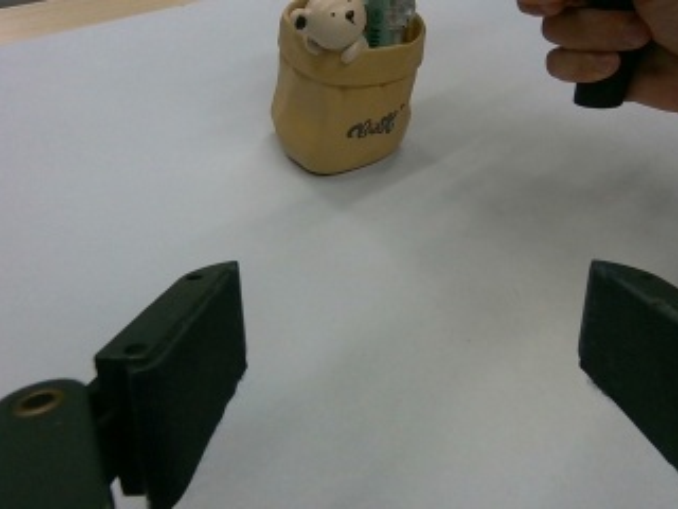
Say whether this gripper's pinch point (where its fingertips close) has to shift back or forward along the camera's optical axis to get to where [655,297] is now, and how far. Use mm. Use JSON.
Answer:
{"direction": "back", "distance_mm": 36}

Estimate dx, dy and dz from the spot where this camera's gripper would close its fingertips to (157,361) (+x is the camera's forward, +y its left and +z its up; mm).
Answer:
(-44, 45, -9)

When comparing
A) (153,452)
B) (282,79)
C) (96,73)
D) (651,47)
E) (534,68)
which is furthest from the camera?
(534,68)

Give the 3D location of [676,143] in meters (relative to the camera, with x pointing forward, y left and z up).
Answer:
(0.334, -0.263, 0.087)

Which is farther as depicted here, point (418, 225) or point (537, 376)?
point (418, 225)

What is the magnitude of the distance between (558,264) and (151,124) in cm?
25.7

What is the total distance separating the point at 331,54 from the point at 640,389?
0.190m

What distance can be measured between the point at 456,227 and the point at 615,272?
17.5cm

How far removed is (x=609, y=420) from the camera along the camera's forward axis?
193mm

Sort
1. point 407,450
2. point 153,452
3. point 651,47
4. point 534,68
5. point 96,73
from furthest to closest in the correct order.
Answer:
point 534,68 > point 96,73 > point 651,47 > point 407,450 > point 153,452

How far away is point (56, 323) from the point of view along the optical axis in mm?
204

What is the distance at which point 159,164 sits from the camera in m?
0.270

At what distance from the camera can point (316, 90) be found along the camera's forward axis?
23.4 centimetres

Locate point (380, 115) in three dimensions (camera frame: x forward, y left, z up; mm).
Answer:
(251, -23, 76)

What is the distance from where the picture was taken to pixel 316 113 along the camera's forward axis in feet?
0.798

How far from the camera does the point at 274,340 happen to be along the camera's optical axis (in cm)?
20.6

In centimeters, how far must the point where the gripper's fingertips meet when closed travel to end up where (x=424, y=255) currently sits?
13.5

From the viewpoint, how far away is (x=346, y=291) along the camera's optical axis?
0.225 metres

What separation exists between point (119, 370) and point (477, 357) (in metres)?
0.173

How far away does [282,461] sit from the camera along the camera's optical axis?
17.5cm

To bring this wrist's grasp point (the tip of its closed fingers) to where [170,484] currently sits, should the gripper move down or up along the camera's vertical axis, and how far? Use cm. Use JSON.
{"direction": "down", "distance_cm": 2.8}

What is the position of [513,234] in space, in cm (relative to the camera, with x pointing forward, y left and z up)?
(25.8, -10.1, 1.2)

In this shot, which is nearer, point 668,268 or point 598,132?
point 668,268

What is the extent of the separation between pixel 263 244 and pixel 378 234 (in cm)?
6.1

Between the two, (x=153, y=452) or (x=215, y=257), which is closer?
(x=153, y=452)

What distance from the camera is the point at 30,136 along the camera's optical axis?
276 millimetres

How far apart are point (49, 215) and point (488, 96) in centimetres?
30.2
